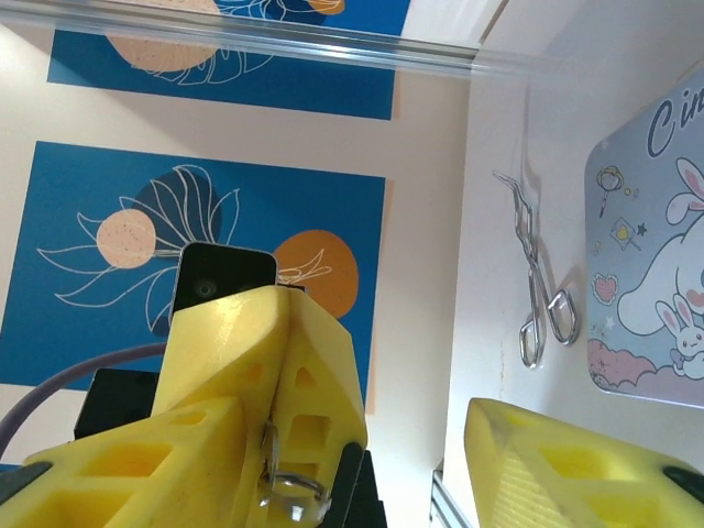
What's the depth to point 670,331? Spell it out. seventeen centimetres
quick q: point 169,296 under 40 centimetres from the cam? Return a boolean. false
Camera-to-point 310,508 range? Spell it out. ten centimetres
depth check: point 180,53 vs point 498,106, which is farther point 180,53
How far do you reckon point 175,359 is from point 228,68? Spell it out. eighty centimetres
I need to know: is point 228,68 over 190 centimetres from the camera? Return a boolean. false
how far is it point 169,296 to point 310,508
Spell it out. sixty-nine centimetres
